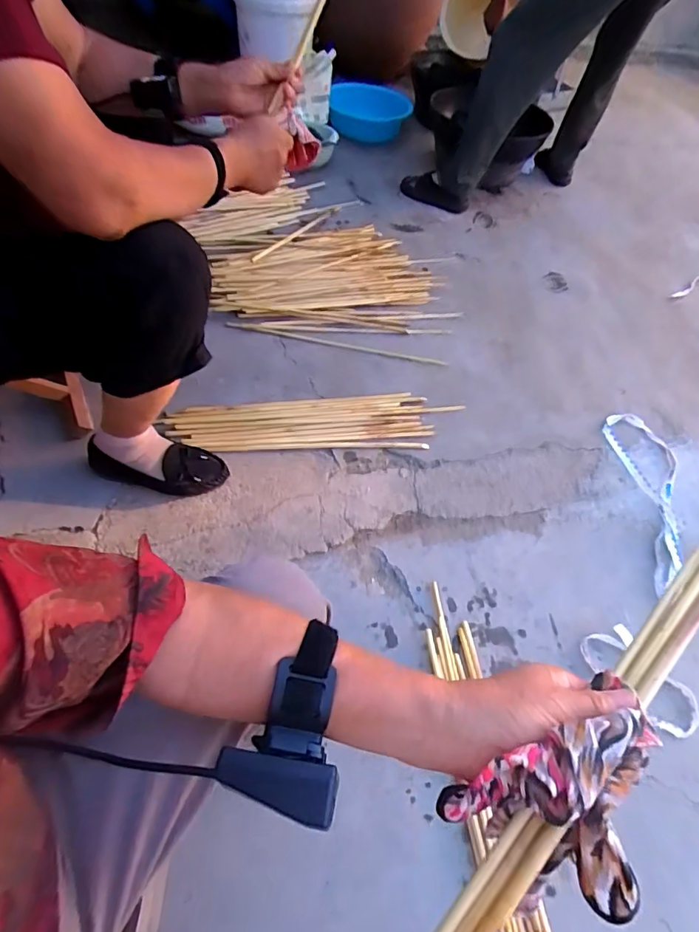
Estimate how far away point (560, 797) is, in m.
0.250
